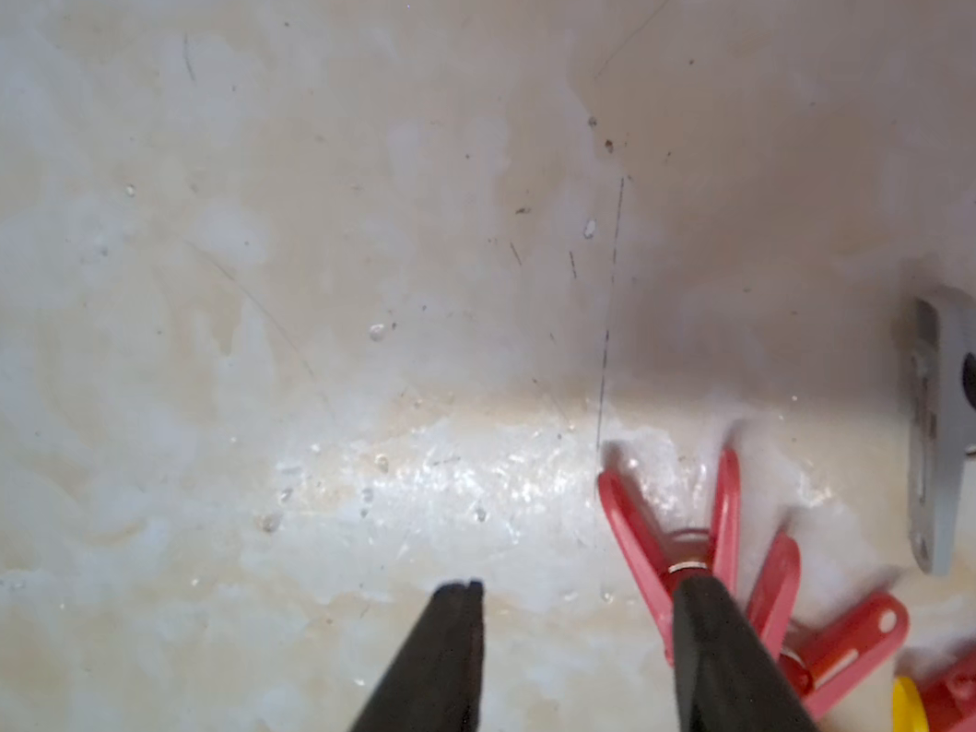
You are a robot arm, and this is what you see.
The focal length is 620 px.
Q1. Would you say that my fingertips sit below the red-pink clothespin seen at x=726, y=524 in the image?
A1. yes

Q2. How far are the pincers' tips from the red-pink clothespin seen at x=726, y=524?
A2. 2 inches

